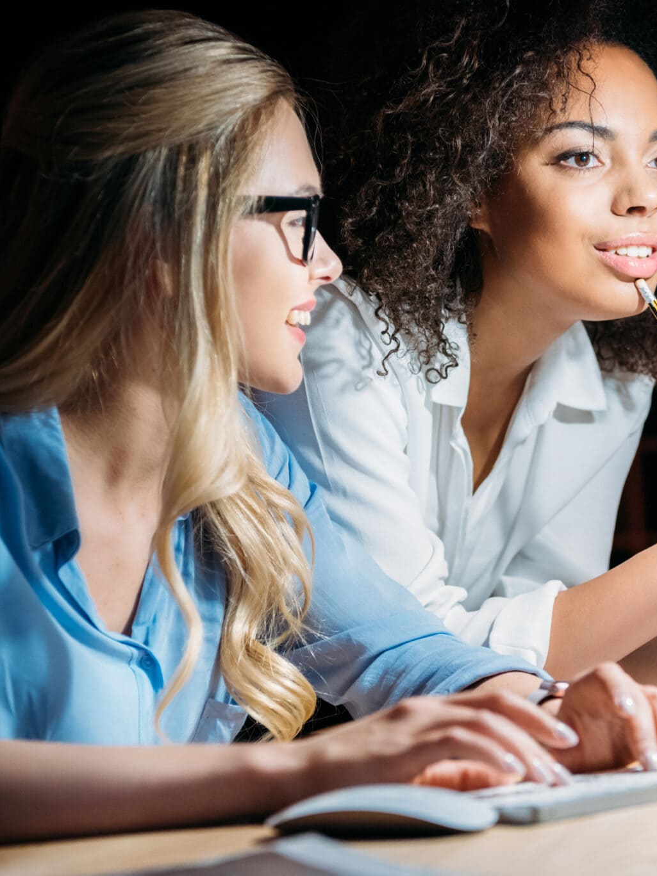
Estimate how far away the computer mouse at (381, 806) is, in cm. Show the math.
Edge pixels: (271, 816), (497, 816)
Actual size: about 12.8 cm
Apparent size = 497 - 271 = 226 px
Focal length: about 1200 px
Depth = focal length * actual size / apparent size = 1200 * 12.8 / 226 = 68.0 cm
